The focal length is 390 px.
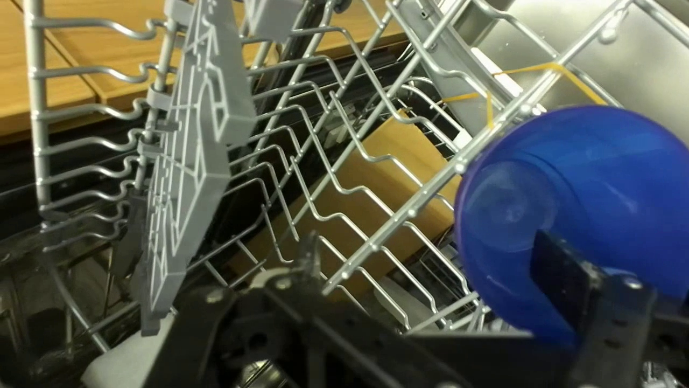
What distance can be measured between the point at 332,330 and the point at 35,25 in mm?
149

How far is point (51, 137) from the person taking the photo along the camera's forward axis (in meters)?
0.242

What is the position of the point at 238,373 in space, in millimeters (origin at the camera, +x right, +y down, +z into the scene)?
(-30, 51, 112)

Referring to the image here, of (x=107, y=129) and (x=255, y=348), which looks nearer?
(x=255, y=348)

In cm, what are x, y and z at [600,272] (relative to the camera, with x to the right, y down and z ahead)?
(8.0, 2.5, 12.4)

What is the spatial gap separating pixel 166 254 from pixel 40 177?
0.084 metres

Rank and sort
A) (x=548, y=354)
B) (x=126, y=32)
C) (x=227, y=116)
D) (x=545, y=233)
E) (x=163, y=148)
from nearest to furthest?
(x=548, y=354), (x=227, y=116), (x=545, y=233), (x=126, y=32), (x=163, y=148)

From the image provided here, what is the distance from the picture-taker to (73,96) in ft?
0.816

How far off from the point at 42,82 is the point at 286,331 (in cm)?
14.3

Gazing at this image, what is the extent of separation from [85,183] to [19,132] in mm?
51

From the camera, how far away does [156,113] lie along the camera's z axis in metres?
0.207

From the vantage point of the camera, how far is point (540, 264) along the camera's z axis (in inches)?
5.96

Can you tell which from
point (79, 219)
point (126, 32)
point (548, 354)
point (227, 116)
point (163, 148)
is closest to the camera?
point (548, 354)

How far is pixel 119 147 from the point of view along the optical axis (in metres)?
0.218

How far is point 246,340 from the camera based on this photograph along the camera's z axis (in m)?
0.113

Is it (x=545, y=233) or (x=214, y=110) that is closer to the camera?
(x=214, y=110)

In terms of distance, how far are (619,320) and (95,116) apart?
29.9cm

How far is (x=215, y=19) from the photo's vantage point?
132 mm

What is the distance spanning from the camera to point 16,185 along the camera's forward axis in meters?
0.226

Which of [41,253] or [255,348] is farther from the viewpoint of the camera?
[41,253]

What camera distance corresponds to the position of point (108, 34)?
29.8 centimetres

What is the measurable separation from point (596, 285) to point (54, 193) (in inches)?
10.05

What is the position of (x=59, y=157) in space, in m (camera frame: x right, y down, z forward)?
(-0.164, -0.021, 0.226)
